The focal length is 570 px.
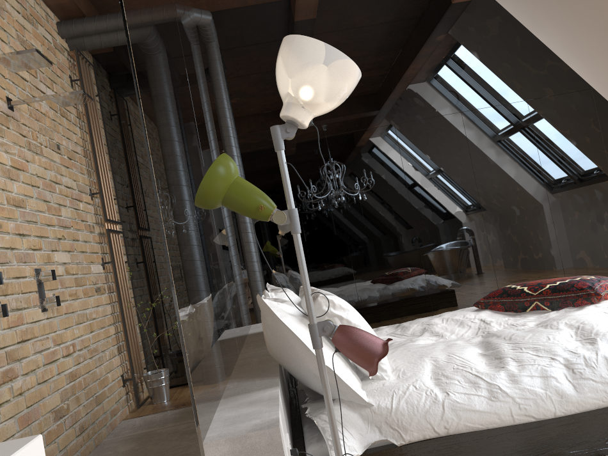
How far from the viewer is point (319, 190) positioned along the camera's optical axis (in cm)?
531

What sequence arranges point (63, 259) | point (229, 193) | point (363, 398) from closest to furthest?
point (229, 193) → point (363, 398) → point (63, 259)

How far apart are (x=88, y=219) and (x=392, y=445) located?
3.10 meters

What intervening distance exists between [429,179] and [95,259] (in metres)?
3.04

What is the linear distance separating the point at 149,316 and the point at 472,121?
3456 mm

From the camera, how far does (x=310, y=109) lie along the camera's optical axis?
1.67 metres

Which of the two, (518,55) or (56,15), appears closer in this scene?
(56,15)

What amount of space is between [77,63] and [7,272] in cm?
227

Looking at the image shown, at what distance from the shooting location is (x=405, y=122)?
5.38 meters

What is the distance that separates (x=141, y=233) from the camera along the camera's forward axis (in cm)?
521

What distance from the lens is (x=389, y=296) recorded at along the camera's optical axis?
5277mm

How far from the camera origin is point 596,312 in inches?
107

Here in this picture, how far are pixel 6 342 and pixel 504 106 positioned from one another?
183 inches

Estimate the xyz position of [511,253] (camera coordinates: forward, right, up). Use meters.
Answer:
(5.36, 1.96, -0.24)

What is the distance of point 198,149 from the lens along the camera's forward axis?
2.82m

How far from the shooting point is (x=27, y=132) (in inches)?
136

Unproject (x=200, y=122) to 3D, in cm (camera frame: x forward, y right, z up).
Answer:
(320, -59, 60)

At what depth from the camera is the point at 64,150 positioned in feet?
13.4

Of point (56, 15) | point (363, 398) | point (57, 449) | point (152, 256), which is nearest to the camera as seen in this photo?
point (363, 398)

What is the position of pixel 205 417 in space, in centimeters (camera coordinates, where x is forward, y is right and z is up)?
(163, -28, -54)

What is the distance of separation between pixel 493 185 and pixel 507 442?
370 centimetres

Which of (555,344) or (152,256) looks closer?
(555,344)

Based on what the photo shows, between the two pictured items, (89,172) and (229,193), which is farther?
(89,172)
